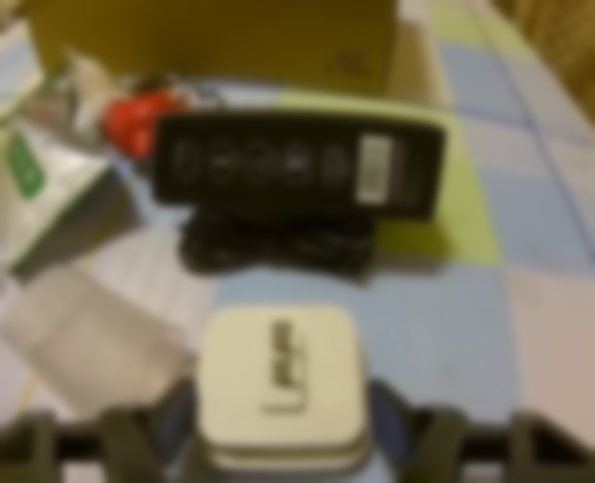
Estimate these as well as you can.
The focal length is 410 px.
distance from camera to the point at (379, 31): 282 mm
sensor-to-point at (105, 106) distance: 260 mm
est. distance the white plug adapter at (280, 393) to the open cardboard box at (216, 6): 286 mm
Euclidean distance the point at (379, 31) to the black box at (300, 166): 176 mm
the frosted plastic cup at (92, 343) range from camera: 148 mm
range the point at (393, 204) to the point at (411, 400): 83 mm
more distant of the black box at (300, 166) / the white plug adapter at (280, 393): the black box
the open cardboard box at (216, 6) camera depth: 282 mm
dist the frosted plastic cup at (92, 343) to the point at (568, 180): 325 mm
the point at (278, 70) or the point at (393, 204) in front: the point at (393, 204)
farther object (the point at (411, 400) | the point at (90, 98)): the point at (90, 98)
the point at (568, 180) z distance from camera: 271 mm
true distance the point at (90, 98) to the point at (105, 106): 22 mm
